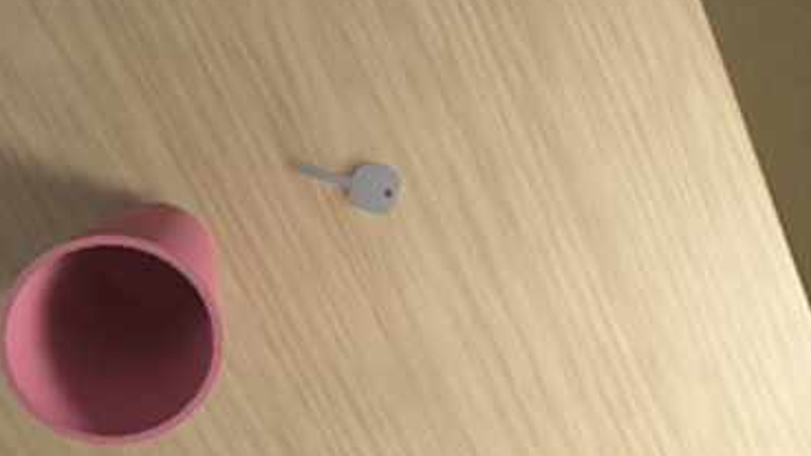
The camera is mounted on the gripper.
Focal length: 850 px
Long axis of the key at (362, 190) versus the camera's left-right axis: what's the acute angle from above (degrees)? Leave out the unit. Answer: 18
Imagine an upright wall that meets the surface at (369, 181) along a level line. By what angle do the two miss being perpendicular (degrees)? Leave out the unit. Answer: 1
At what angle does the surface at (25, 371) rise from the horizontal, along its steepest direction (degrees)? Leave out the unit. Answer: 84
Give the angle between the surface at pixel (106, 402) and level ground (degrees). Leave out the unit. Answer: 84
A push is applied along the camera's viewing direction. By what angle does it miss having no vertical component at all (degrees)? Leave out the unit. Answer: 75
